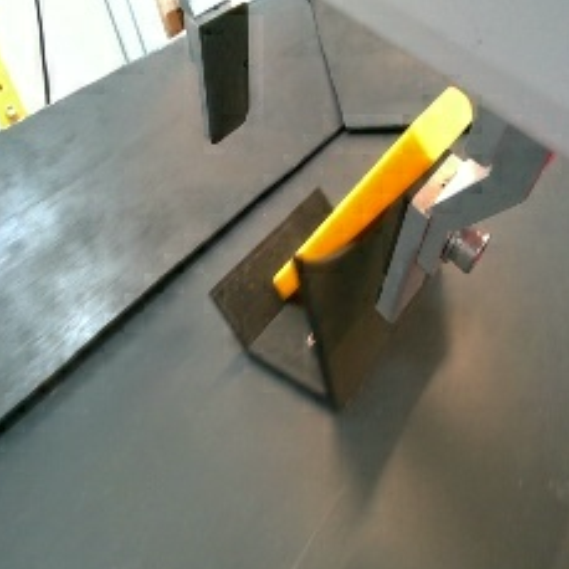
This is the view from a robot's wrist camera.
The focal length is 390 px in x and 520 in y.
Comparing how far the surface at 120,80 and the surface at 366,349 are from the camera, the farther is the surface at 120,80.
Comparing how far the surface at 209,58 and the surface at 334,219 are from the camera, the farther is the surface at 334,219.
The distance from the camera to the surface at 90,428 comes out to 273 millimeters.
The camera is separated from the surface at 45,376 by 316 millimeters.
